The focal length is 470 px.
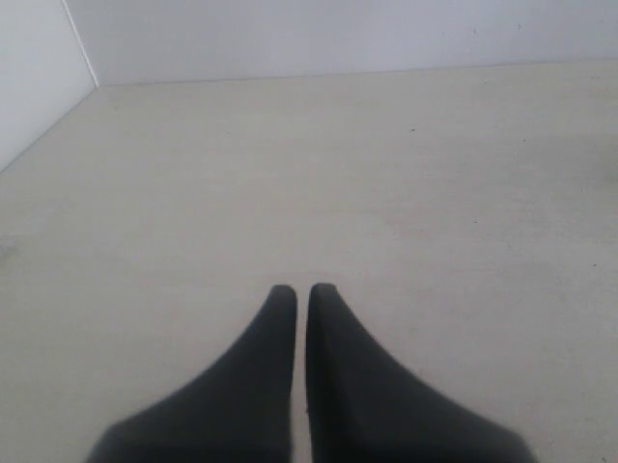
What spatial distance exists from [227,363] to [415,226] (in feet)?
1.038

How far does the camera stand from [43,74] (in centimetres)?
62.5

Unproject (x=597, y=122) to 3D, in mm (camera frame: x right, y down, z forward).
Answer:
(280, -86, 464)

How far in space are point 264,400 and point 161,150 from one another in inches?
20.51

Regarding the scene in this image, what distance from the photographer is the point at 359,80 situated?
2.081 ft

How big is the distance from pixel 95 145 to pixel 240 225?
28.5 cm

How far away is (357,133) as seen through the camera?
20.34 inches

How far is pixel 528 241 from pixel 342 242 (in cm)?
13.6

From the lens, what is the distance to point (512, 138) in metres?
0.462

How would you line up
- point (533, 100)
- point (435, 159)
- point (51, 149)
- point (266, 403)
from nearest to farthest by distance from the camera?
point (266, 403), point (435, 159), point (533, 100), point (51, 149)

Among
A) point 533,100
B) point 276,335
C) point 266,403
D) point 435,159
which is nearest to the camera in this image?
point 266,403

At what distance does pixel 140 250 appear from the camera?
40.5 centimetres

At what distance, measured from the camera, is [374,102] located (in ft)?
1.880

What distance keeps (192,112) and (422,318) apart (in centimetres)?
44.1

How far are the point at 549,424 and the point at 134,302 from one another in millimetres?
278

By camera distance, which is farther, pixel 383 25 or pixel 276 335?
pixel 383 25

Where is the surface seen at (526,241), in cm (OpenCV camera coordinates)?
(15.9, 2.3, 34.7)

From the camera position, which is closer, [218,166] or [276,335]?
[276,335]

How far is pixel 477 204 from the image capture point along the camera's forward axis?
389 millimetres

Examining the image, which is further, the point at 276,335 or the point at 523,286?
the point at 523,286

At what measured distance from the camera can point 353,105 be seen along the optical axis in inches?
22.60

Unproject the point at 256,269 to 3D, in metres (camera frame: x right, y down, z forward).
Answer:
(-0.039, 0.045, 0.365)

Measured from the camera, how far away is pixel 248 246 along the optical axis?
1.276ft
